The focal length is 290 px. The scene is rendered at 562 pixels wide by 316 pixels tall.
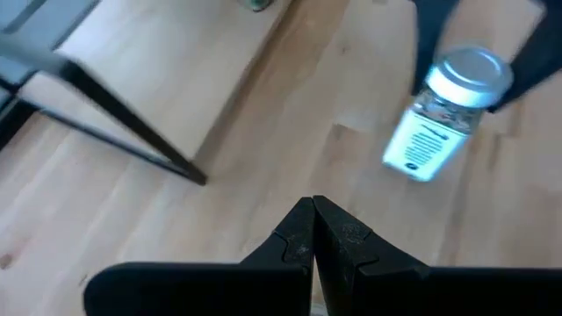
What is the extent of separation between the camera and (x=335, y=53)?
1.085ft

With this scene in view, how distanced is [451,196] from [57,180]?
392mm

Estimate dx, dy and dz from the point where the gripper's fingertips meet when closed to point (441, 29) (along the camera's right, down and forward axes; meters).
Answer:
(0.075, -0.090, 0.042)

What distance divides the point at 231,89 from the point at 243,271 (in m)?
0.248

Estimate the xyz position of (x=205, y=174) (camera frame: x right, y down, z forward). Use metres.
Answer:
(-0.077, 0.014, 0.285)

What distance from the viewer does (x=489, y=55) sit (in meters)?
0.172

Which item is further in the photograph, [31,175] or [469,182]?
[31,175]

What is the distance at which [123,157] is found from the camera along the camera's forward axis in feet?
0.970

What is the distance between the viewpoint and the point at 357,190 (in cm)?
27.3

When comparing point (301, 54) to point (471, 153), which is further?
point (301, 54)

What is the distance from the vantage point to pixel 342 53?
331mm

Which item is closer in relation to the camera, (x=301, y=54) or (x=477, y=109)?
(x=477, y=109)

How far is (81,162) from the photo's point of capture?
0.968ft

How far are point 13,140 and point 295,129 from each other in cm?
30.8

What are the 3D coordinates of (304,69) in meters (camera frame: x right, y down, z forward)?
(0.025, -0.104, 0.325)

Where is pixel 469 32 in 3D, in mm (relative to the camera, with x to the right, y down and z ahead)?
(221, -151, 334)

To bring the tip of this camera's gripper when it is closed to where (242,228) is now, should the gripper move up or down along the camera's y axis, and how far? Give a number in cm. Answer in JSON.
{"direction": "down", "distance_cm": 4.4}

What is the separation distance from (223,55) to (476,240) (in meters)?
0.292

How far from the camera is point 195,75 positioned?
0.896 feet

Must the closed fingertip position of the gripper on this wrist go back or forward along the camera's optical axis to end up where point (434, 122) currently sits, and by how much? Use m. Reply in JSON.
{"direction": "forward", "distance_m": 0.076}

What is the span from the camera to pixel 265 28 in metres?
0.291

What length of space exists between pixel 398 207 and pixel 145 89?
0.864 feet

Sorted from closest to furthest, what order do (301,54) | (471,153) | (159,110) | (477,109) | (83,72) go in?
(83,72) < (477,109) < (159,110) < (471,153) < (301,54)

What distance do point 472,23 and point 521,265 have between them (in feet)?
0.899

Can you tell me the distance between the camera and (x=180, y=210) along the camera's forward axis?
0.896 feet

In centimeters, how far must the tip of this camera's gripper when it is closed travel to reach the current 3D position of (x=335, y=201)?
16.7

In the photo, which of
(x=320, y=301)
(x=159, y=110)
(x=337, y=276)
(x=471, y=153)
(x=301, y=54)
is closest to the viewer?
(x=337, y=276)
